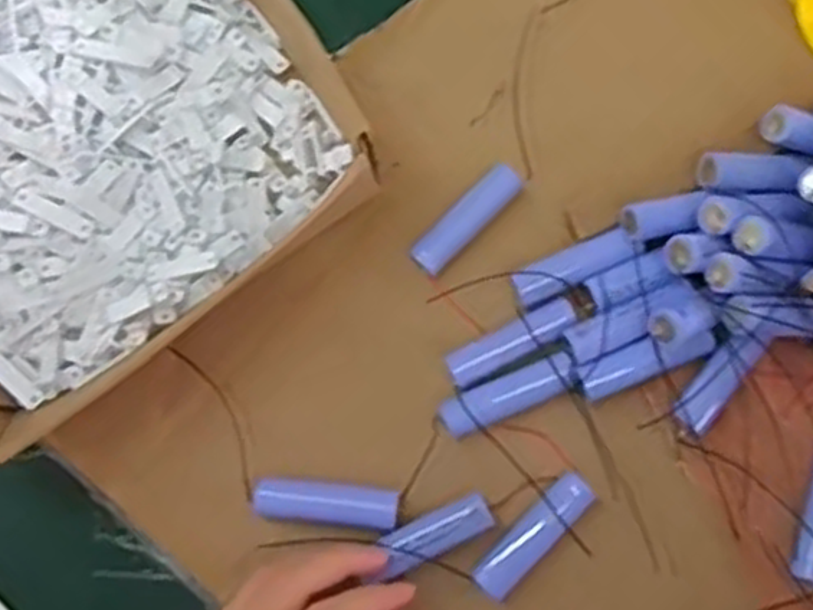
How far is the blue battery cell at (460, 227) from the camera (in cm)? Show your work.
Opposite edges: (515, 170), (419, 267)
Actual span ~ 6.8 cm
Span in the image = sqrt((515 - 419)**2 + (267 - 170)**2) = 136 px
Focal length ~ 990 px
Depth = focal length * actual span / span in the image = 990 * 6.8 / 136 = 49.5 cm
